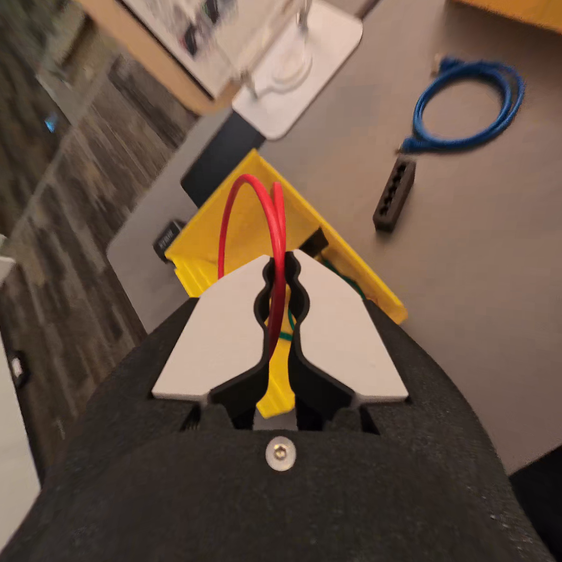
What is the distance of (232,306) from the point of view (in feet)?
0.299

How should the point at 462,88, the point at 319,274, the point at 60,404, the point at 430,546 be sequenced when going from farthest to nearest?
the point at 60,404 > the point at 462,88 > the point at 319,274 > the point at 430,546

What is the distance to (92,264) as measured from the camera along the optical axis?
192.7cm

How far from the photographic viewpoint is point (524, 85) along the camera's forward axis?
0.311 m

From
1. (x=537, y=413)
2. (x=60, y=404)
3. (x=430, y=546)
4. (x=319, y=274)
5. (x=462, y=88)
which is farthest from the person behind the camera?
(x=60, y=404)

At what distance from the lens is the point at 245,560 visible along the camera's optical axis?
39mm

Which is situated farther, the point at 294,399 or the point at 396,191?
the point at 294,399

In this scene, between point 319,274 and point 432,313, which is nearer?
point 319,274

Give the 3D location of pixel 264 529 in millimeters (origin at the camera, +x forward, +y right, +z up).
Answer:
(42, -3, -39)

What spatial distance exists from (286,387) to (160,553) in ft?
1.170

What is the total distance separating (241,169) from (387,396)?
36.2 centimetres

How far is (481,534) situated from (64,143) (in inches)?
125.80

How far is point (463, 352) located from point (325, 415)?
33.4 centimetres

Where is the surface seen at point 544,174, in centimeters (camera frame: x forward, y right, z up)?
(29.8, 31.5, 12.7)

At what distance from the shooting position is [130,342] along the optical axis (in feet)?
5.498

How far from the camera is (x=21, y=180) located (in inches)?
101.87

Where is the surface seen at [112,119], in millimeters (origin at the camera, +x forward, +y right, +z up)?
(1961, -1299, 1245)

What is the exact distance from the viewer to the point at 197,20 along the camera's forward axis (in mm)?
285

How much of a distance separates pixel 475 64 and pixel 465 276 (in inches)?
10.96

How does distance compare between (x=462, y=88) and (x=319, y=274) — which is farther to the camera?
(x=462, y=88)

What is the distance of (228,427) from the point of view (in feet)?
0.188

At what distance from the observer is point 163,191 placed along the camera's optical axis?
57.9 centimetres

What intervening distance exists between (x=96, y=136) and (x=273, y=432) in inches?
107.98
